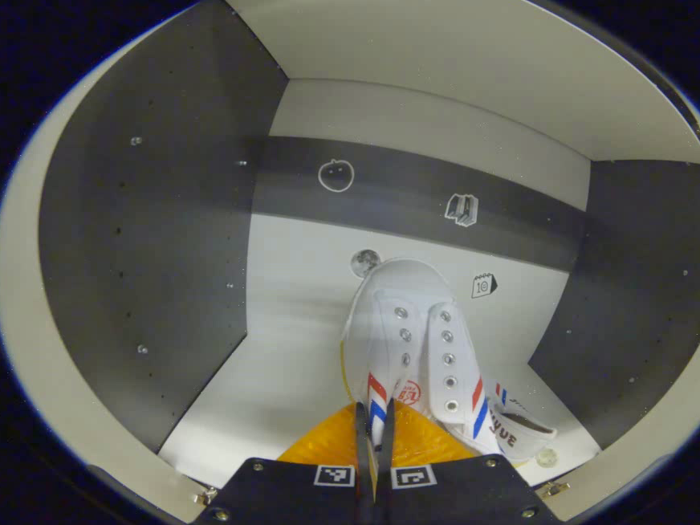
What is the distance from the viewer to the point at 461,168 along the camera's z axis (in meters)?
0.275

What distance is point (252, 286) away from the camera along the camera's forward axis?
1.105ft

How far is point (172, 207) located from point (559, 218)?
468 millimetres

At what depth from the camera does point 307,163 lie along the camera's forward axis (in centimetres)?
28.7

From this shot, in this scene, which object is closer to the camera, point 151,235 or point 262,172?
point 151,235

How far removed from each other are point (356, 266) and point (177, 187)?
8.95 inches

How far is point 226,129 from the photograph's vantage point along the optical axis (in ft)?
0.651

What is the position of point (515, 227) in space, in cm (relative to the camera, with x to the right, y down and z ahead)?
(22.3, -5.6, 29.2)

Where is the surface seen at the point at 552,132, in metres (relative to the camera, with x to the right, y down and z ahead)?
(0.284, -0.220, 0.232)

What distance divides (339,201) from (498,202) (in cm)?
20.3

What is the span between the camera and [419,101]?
0.804ft

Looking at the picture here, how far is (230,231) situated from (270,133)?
0.149 metres

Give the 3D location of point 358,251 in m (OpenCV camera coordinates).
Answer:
(0.010, -0.015, 0.314)

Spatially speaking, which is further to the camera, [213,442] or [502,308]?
[502,308]

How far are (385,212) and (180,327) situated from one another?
26.5 cm

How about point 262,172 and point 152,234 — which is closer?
point 152,234

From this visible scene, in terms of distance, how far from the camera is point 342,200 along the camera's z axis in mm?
298

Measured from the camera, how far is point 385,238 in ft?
1.011

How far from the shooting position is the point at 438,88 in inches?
9.16

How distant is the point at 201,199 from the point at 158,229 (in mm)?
63

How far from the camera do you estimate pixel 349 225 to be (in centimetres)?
30.6
